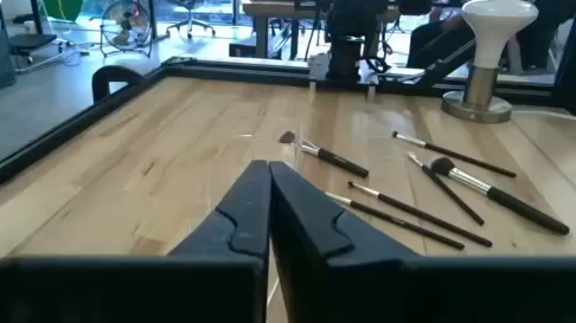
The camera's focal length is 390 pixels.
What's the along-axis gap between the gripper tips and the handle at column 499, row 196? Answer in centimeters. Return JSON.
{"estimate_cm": 24.3}
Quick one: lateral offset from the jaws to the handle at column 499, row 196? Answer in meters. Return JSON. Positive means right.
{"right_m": 0.261}
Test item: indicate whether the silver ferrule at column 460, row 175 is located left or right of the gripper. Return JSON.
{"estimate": "right"}
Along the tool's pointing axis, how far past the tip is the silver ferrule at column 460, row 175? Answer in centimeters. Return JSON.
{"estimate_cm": 28.7}
